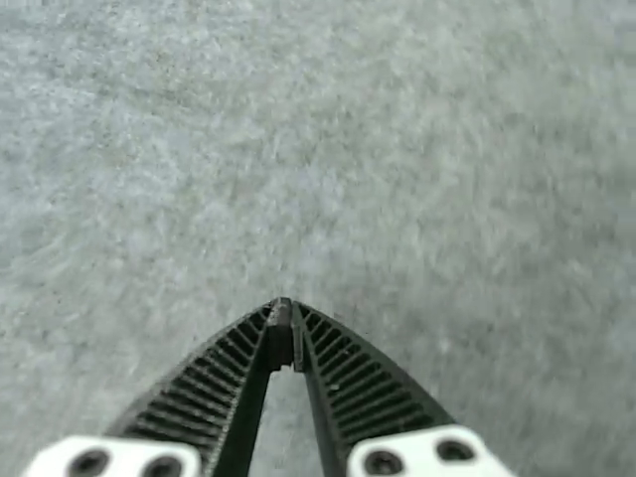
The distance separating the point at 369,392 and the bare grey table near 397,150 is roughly 3.7 in.
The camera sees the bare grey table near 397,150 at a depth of 6.3 in.
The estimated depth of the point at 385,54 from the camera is 6.6 in.
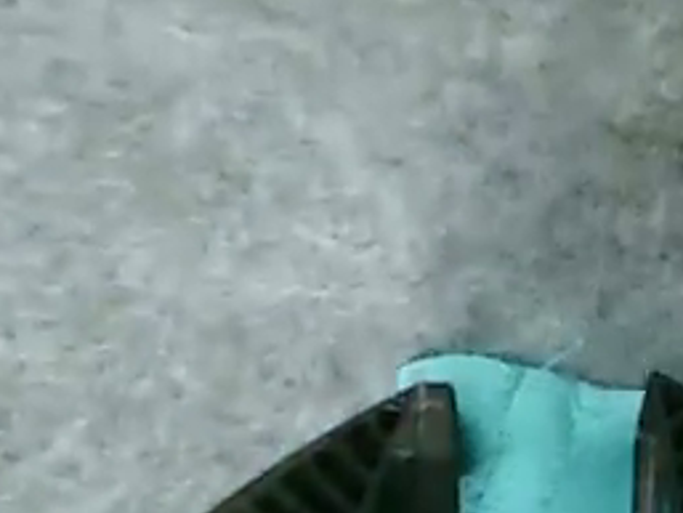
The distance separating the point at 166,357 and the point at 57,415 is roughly 0.6 in.
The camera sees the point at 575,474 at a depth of 5.2 in.
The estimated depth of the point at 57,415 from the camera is 5.7 in.
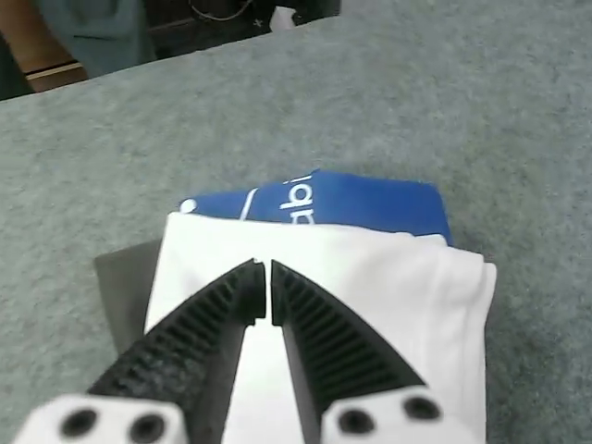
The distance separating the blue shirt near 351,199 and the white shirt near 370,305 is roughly 2.3 in.
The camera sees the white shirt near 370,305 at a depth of 8.2 in.
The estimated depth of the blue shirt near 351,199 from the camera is 9.2 in.
